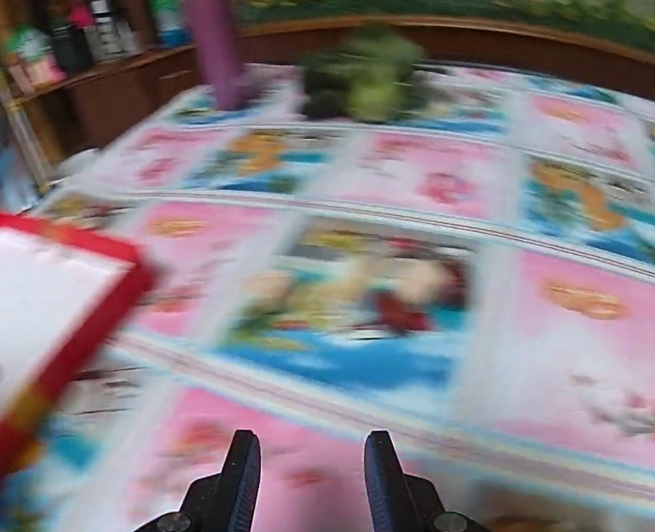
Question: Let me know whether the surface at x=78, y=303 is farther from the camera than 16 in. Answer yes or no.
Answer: No.

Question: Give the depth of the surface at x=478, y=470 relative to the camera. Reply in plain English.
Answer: Seen from the camera, the surface at x=478, y=470 lies at a depth of 152 mm.

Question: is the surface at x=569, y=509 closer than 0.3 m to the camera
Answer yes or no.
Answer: Yes.

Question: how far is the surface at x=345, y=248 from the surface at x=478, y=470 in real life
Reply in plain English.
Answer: As the crow flies, the surface at x=478, y=470 to the surface at x=345, y=248 is 157 mm.

